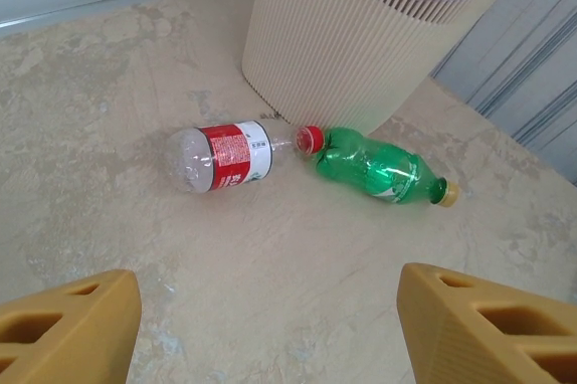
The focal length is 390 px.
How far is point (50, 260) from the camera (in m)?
0.321
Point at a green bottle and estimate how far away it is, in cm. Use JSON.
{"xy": [390, 173], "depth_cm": 42.0}
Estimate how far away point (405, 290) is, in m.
0.090
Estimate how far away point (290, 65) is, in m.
0.437
